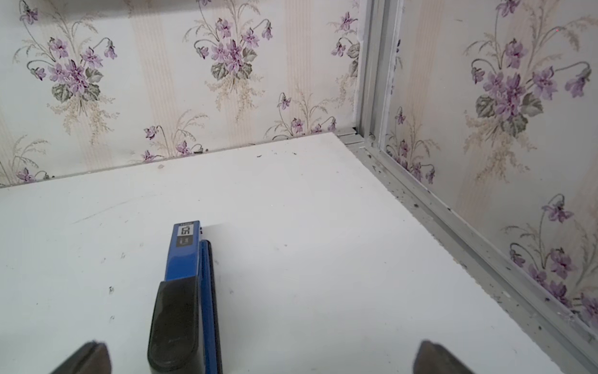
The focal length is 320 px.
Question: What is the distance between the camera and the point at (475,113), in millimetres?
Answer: around 392 millimeters

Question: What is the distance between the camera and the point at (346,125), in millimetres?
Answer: around 578 millimeters

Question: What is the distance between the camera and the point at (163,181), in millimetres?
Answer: around 402 millimeters

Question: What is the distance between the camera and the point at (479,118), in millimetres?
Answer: around 390 millimeters

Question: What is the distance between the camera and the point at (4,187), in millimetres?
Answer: around 426 millimeters

